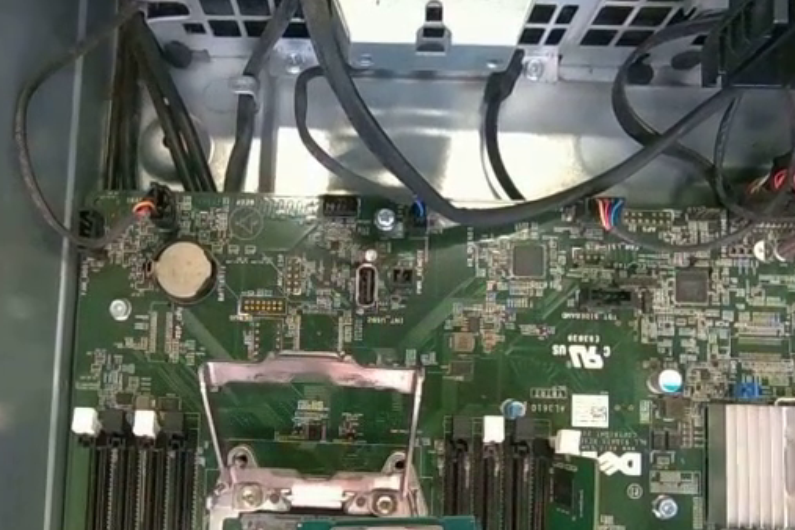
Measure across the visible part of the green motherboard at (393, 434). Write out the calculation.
Physical span ≈ 23.2 cm
Endpoints: (76, 434), (764, 434)
Apparent span = 764 − 76 = 688 px
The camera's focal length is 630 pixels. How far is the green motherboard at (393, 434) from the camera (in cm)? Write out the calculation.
Distance from the camera = focal length × physical span ÷ apparent span = 630 × 23.2 ÷ 688 = 21.2 cm
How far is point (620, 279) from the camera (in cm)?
22.0
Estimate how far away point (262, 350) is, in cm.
22.2
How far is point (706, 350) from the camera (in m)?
0.22
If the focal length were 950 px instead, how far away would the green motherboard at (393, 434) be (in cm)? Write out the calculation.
Distance from the camera = focal length × physical span ÷ apparent span = 950 × 23.2 ÷ 688 = 32.0 cm
